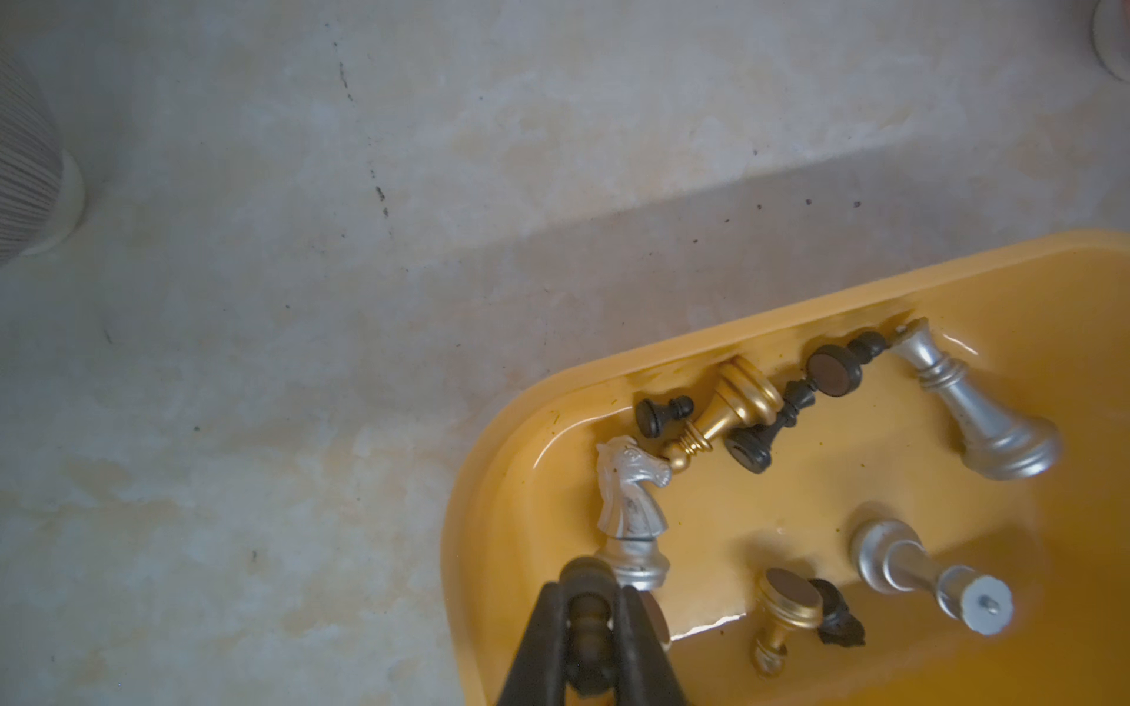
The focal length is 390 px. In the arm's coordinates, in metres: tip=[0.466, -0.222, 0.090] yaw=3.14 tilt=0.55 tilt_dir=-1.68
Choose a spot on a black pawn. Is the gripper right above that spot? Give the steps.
Black pawn: at (653, 415)
Going straight down, the gripper lands at: (575, 591)
Gap right in the picture ≈ 0.035 m
Gap up in the picture ≈ 0.037 m
Picture right, in the arm's axes = (cos(yaw), sin(yaw)) = (cos(3.14), sin(3.14)) = (-1.000, 0.002)
Picture up, in the arm's axes = (-sin(yaw), cos(yaw)) = (-0.002, -1.000)
Move = gap right · picture right + gap up · picture up = 0.035 · (-1.000, 0.002) + 0.037 · (-0.002, -1.000) = (-0.035, -0.037) m
Target = tip + move = (0.466, -0.222) + (-0.035, -0.037) = (0.431, -0.259) m
Distance to move = √((-0.035)² + (-0.037)²) = 0.051 m
Lined up (within 0.02 m)? 0.051 ≥ 0.02, so no
